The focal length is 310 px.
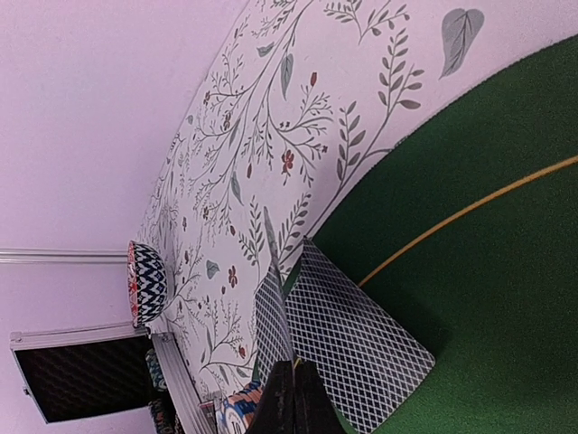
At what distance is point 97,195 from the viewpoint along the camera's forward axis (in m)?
0.50

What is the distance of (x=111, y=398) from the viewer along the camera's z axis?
405 mm

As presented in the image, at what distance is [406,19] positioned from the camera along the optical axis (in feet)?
0.36

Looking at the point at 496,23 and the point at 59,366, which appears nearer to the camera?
the point at 496,23

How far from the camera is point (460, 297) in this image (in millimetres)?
92

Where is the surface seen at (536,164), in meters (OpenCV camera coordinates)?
(0.074, -0.015, 0.072)

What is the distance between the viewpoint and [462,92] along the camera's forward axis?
0.304 ft

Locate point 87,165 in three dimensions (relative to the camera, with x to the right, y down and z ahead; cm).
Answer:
(-32.4, -7.8, 41.3)

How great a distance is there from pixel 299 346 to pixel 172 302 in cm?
30.7

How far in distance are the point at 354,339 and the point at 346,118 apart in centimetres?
10.1

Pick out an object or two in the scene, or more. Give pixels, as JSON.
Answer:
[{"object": "single card", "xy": [273, 303]}]

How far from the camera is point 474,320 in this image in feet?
0.28

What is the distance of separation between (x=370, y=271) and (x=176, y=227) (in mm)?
314

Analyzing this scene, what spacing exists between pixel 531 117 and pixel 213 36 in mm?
301

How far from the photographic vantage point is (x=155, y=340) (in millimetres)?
376

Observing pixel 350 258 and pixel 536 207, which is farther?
pixel 350 258

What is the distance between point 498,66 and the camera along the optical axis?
0.262 feet

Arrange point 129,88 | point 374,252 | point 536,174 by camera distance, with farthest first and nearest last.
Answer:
1. point 129,88
2. point 374,252
3. point 536,174
